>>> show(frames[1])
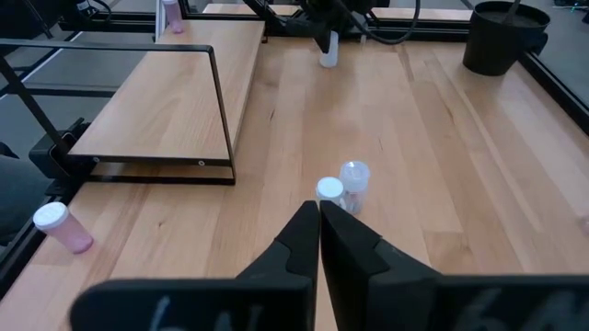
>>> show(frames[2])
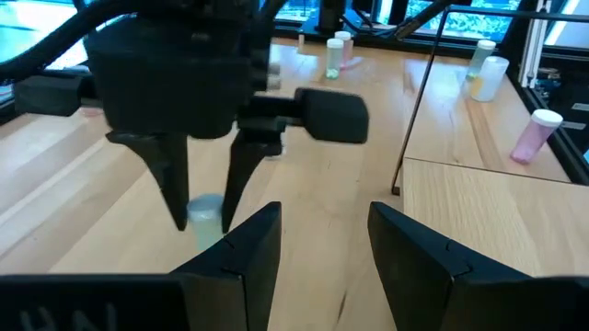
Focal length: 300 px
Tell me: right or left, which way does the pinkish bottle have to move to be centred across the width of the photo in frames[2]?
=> left
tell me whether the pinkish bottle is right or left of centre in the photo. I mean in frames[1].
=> left
